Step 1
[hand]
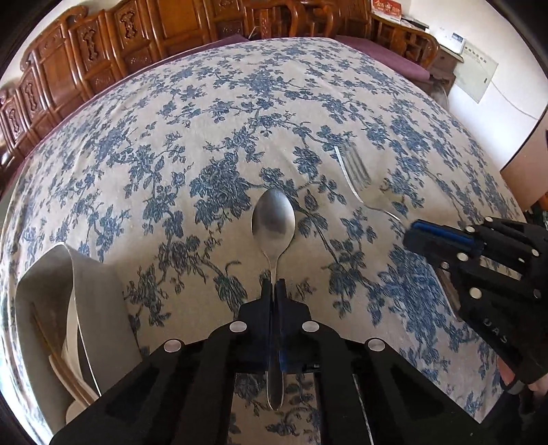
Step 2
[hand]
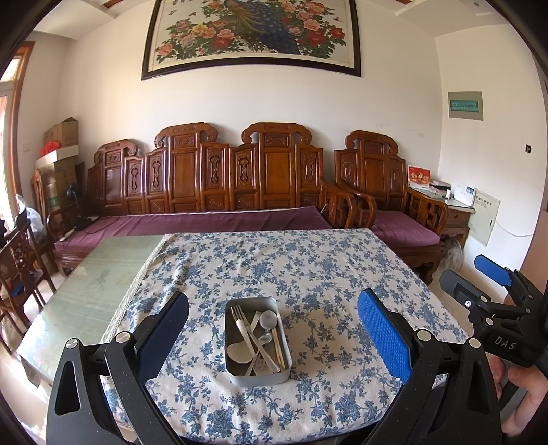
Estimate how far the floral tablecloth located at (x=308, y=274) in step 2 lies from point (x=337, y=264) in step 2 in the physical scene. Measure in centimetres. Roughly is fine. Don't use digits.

Thirteen centimetres.

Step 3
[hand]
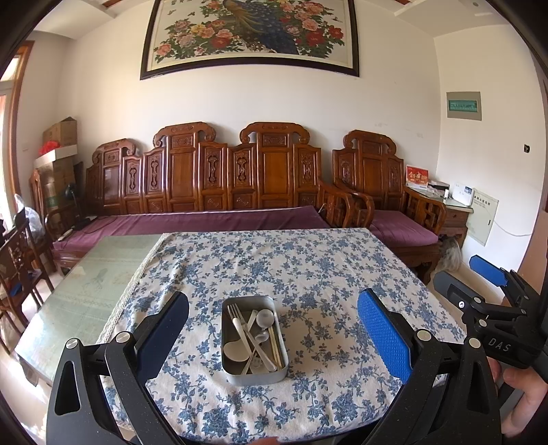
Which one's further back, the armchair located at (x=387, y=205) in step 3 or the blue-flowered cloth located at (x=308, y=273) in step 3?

The armchair.

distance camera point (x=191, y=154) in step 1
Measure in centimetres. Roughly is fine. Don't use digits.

Eighteen centimetres.

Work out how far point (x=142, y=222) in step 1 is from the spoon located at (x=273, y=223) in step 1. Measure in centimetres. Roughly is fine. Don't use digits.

Eleven centimetres.

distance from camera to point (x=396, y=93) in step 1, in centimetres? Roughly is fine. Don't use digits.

Twenty-five centimetres.

